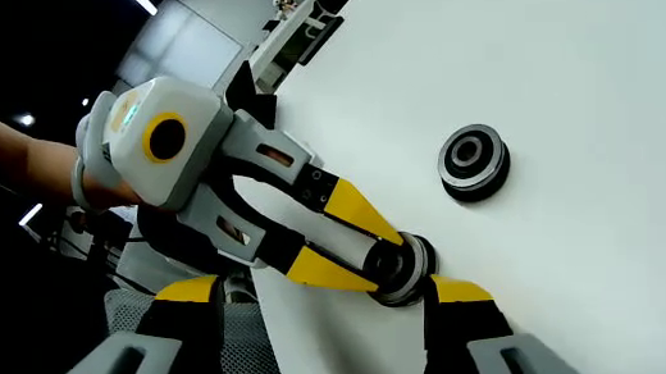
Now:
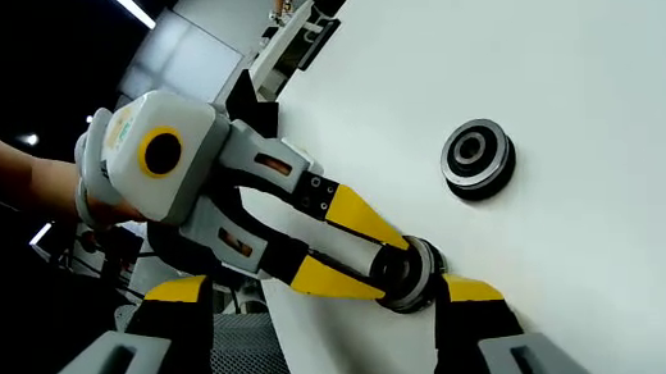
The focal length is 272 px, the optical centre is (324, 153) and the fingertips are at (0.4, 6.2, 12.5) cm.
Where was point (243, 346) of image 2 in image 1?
[232, 335]
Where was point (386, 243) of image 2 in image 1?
[381, 238]
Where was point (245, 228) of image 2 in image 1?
[243, 217]
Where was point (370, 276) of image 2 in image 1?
[364, 268]
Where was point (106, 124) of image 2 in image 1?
[110, 108]
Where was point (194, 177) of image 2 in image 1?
[195, 164]
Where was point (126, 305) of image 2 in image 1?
[115, 289]
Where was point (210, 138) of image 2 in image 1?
[214, 127]
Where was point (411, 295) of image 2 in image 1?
[403, 289]
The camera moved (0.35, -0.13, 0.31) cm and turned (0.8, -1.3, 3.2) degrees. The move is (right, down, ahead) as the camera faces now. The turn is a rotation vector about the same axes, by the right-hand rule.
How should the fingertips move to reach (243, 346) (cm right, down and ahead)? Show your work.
Same point in image 1: (232, 335)
Lens distortion: too large to triangulate
Estimated depth ≈ 20.2 cm
Right of the camera ≈ -7.6 cm
Down from the camera ≈ 18.3 cm
Offset = (right, down, depth) − fingertips = (-7.6, 18.3, 20.2) − (0.4, 6.2, 12.5) = (-8.0, 12.1, 7.7) cm
Is that point where the fingertips would close? no
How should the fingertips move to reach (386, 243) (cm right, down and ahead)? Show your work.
Same point in image 1: (381, 238)
Lens distortion: small
Corrected for the turn = (381, 238) rotated by (-0.8, 1.3, -3.2) degrees = (393, 239)
Disparity in x = 393 − 386 = 7 px, too small to triangulate
Estimated depth ≈ 13.1 cm
Right of the camera ≈ 3.2 cm
Down from the camera ≈ 4.6 cm
Offset = (right, down, depth) − fingertips = (3.2, 4.6, 13.1) − (0.4, 6.2, 12.5) = (2.8, -1.6, 0.6) cm
Is that point where the fingertips would close? maybe
